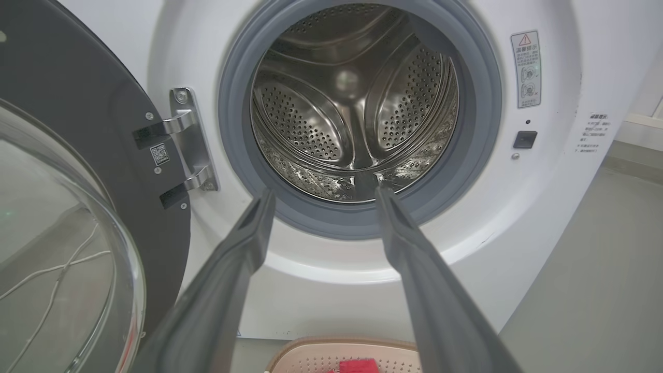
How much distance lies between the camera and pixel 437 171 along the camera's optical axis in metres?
0.390

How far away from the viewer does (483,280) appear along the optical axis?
41.6 centimetres

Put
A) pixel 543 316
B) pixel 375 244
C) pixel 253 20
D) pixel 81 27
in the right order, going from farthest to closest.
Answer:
1. pixel 543 316
2. pixel 375 244
3. pixel 253 20
4. pixel 81 27

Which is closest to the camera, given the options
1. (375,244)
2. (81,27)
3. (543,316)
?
(81,27)

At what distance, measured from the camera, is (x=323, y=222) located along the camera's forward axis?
0.398 m

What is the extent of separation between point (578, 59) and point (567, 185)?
0.516ft

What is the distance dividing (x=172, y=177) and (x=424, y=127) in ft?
2.049

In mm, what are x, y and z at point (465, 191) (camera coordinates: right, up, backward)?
(190, -18, -355)

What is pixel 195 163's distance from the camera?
347mm

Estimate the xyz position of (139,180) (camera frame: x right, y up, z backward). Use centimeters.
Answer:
(-19.7, -0.1, -25.9)

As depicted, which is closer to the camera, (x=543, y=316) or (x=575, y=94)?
(x=575, y=94)

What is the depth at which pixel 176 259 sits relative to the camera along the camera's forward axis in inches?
12.63

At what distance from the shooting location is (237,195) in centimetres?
37.8

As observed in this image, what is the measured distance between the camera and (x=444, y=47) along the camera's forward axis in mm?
298

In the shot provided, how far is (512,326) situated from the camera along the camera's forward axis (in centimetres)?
58.2

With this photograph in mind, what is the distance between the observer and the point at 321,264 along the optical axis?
1.443 ft

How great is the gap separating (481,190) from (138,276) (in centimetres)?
39.9

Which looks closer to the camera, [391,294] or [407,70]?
[391,294]

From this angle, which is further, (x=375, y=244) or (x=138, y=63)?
(x=375, y=244)

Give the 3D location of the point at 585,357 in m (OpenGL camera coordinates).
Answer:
(0.558, -0.389, -0.512)

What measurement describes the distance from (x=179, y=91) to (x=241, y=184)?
14.2 cm

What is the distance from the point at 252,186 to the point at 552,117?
0.392m

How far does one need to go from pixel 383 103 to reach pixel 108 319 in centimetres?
66.8
